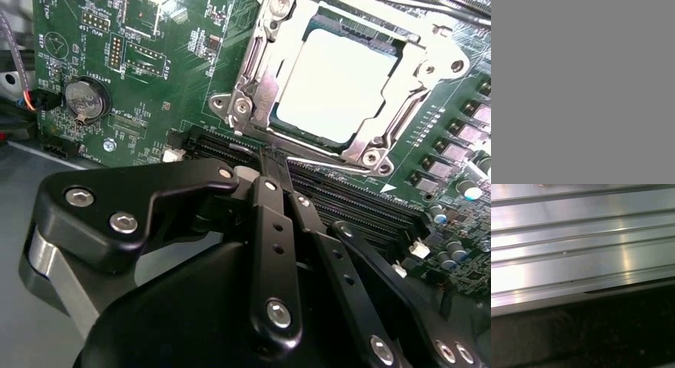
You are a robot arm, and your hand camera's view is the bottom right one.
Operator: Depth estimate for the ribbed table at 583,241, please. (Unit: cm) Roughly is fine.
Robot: Its depth is about 21 cm.
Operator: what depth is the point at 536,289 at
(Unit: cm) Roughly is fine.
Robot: About 21 cm.
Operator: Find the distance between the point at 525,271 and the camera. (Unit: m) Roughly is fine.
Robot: I'd say 0.20 m.
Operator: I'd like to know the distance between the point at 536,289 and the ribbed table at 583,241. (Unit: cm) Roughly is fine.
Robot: Around 9 cm, point to point.
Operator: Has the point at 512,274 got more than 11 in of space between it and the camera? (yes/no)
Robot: No.
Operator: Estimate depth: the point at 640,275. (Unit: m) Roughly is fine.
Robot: Depth: 0.21 m.
